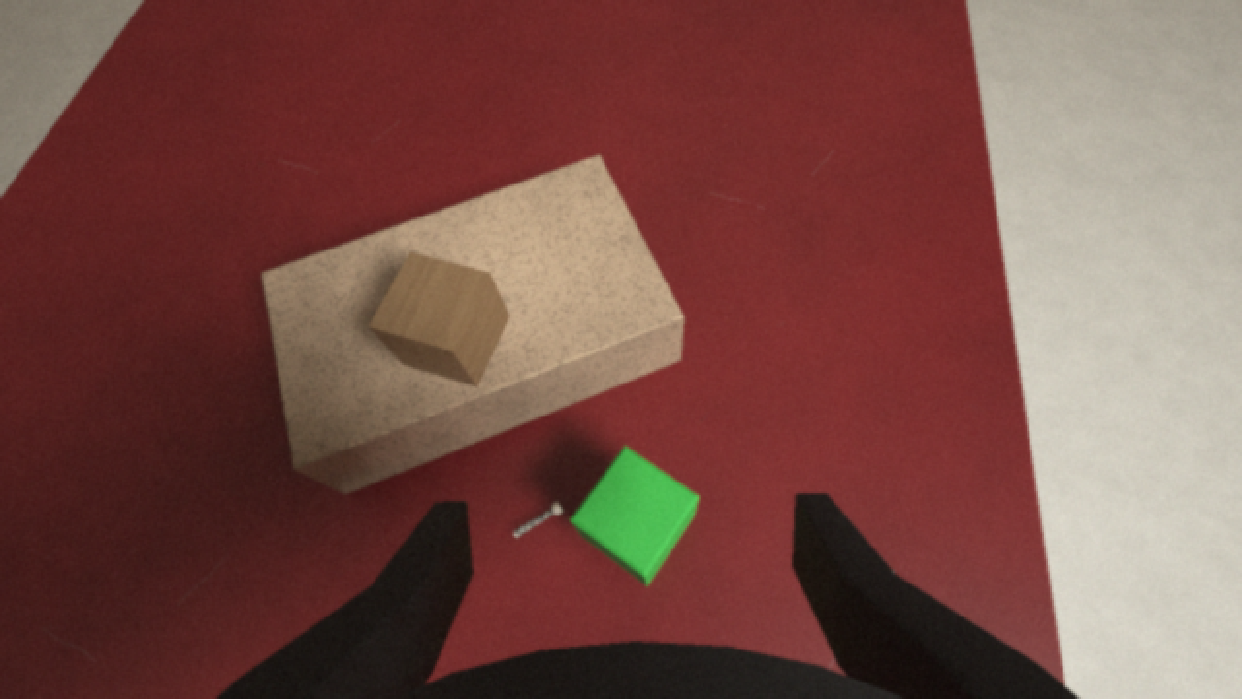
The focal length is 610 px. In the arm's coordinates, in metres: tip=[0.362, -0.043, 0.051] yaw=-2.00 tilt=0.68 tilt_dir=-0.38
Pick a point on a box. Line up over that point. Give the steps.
Box: pixel (540, 360)
Spot straight below the gripper: (643, 585)
Error right in the picture ≈ -0.037 m
Error up in the picture ≈ 0.078 m
Picture right, in the arm's axes = (cos(yaw), sin(yaw)) = (cos(-2.00), sin(-2.00)) = (-0.416, -0.909)
Picture up, in the arm's axes = (-sin(yaw), cos(yaw)) = (0.909, -0.416)
Move = error right * picture right + error up * picture up = -0.037 * (-0.416, -0.909) + 0.078 * (0.909, -0.416) = (0.086, 0.001) m
Target = tip + move = (0.362, -0.043) + (0.086, 0.001) = (0.448, -0.042) m
Distance to move = sqrt(0.086^2 + 0.001^2) = 0.086 m
Already lined up (within 0.02 m)? 0.086 >= 0.02, so no
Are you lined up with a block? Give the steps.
Block: pixel (635, 515)
Spot straight below the gripper: (643, 585)
Error right in the picture ≈ -0.001 m
Error up in the picture ≈ 0.019 m
Picture right, in the arm's axes = (cos(yaw), sin(yaw)) = (cos(-2.00), sin(-2.00)) = (-0.416, -0.909)
Picture up, in the arm's axes = (-sin(yaw), cos(yaw)) = (0.909, -0.416)
Move = error right * picture right + error up * picture up = -0.001 * (-0.416, -0.909) + 0.019 * (0.909, -0.416) = (0.018, -0.007) m
Target = tip + move = (0.362, -0.043) + (0.018, -0.007) = (0.380, -0.050) m
Distance to move = sqrt(0.018^2 + (-0.007)^2) = 0.019 m
Lined up (within 0.02 m)? 0.019 < 0.02, so yes
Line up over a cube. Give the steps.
Cube: pixel (441, 319)
Spot straight below the gripper: (643, 585)
Error right in the picture ≈ -0.065 m
Error up in the picture ≈ 0.079 m
Picture right, in the arm's axes = (cos(yaw), sin(yaw)) = (cos(-2.00), sin(-2.00)) = (-0.416, -0.909)
Picture up, in the arm's axes = (-sin(yaw), cos(yaw)) = (0.909, -0.416)
Move = error right * picture right + error up * picture up = -0.065 * (-0.416, -0.909) + 0.079 * (0.909, -0.416) = (0.099, 0.026) m
Target = tip + move = (0.362, -0.043) + (0.099, 0.026) = (0.461, -0.017) m
Distance to move = sqrt(0.099^2 + 0.026^2) = 0.102 m
Already lined up (within 0.02 m)? 0.102 >= 0.02, so no
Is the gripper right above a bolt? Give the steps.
Bolt: pixel (536, 521)
Spot straight below the gripper: (643, 585)
Error right in the picture ≈ -0.042 m
Error up in the picture ≈ 0.025 m
Picture right, in the arm's axes = (cos(yaw), sin(yaw)) = (cos(-2.00), sin(-2.00)) = (-0.416, -0.909)
Picture up, in the arm's axes = (-sin(yaw), cos(yaw)) = (0.909, -0.416)
Move = error right * picture right + error up * picture up = -0.042 * (-0.416, -0.909) + 0.025 * (0.909, -0.416) = (0.040, 0.028) m
Target = tip + move = (0.362, -0.043) + (0.040, 0.028) = (0.402, -0.015) m
Distance to move = sqrt(0.040^2 + 0.028^2) = 0.049 m
Lined up (within 0.02 m)? 0.049 >= 0.02, so no
